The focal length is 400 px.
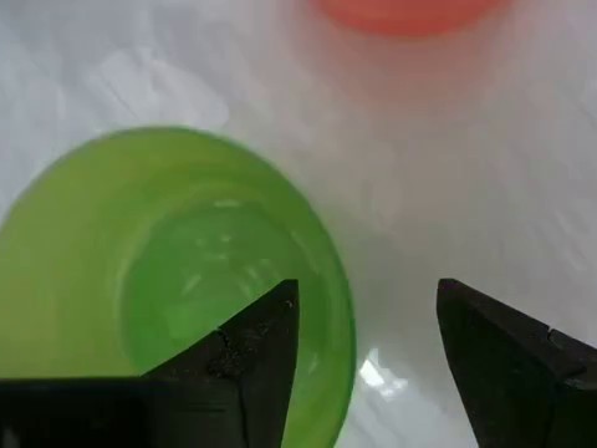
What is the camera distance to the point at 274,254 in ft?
0.52

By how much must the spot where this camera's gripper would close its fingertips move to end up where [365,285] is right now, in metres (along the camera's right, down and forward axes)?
(0.007, 0.004, 0.047)

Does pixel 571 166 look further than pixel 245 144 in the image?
No

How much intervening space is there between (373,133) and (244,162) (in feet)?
0.17

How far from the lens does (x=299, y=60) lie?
0.17 meters

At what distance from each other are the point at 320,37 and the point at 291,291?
113 millimetres

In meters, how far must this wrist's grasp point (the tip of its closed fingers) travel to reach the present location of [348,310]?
0.04

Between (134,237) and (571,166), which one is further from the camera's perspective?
(134,237)

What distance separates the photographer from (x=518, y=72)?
0.14 m

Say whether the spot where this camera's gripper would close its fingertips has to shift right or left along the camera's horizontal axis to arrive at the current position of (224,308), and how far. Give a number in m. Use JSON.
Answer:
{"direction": "left", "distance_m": 0.048}

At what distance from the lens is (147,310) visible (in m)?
0.17

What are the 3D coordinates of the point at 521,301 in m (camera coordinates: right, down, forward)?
(0.081, 0.028, 0.140)

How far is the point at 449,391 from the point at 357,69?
12.9 centimetres

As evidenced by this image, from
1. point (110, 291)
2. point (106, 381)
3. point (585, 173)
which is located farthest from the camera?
point (110, 291)

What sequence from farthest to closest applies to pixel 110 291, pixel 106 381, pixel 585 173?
pixel 110 291, pixel 585 173, pixel 106 381

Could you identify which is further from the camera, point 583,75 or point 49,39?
point 49,39

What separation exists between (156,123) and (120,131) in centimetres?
1.6

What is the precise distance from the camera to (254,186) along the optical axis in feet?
0.52

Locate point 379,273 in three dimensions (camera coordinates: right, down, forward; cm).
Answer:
(3.2, 1.9, 15.4)

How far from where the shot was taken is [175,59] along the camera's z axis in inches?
7.09

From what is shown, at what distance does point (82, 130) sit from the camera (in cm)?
19.1

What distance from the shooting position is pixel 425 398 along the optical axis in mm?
147

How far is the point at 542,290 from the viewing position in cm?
13.8

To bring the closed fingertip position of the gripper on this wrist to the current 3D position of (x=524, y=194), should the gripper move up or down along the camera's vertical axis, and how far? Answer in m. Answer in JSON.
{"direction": "up", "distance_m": 0.031}

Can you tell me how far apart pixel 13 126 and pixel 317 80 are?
0.489 ft

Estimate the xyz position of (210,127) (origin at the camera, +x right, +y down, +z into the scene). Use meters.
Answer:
(-0.037, -0.041, 0.175)

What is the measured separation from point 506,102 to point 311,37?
8.1cm
